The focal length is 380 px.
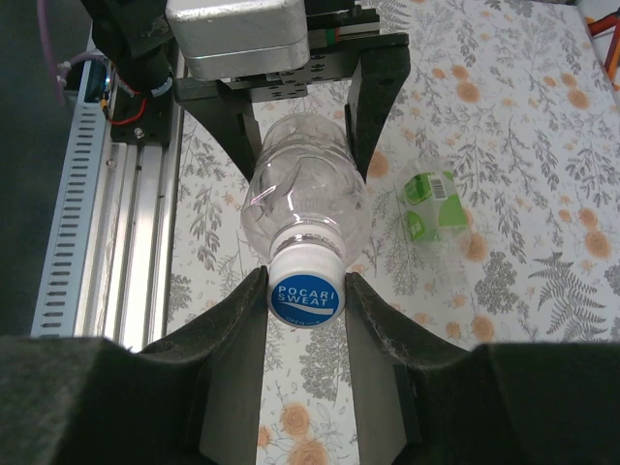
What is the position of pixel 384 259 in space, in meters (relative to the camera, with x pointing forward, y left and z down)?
(0.478, -0.090, 0.035)

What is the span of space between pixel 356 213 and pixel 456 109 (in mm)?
484

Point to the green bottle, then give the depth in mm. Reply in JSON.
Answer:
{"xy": [431, 203], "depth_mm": 451}

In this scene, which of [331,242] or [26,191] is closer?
[331,242]

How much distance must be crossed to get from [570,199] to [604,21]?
417mm

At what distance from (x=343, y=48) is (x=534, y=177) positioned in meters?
0.51

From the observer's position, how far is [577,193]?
0.56m

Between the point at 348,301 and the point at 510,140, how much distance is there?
55.8 cm

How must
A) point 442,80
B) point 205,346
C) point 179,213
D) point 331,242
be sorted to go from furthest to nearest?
point 442,80
point 179,213
point 331,242
point 205,346

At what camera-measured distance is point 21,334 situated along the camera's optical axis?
1.267ft

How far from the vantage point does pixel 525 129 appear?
0.59 metres

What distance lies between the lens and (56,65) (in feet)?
1.60

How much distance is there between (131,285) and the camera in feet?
1.38

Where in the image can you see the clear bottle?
(305, 199)

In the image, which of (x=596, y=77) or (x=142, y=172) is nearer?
(x=142, y=172)

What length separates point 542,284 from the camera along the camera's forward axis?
50.0cm

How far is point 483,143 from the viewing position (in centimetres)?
56.9

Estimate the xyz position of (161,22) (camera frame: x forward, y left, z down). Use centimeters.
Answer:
(40.9, 16.3, -22.6)

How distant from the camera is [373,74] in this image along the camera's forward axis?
0.17 metres
